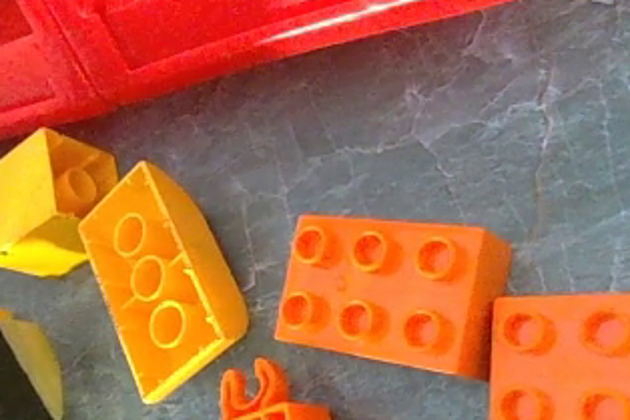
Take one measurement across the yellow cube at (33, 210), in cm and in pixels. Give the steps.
Actual span ≈ 4.7 cm
Opposite edges: (12, 267), (63, 136)
Span in pixels = √((63 − 12)² + (267 − 136)²) = 141 px
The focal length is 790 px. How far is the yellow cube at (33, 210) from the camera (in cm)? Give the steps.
Depth = focal length × actual span / span in pixels = 790 × 4.7 / 141 = 26.3 cm
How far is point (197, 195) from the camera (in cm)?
24.5
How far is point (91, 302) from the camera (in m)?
0.268
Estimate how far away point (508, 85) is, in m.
0.186
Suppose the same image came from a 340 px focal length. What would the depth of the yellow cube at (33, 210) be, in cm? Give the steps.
Depth = focal length × actual span / span in pixels = 340 × 4.7 / 141 = 11.3 cm
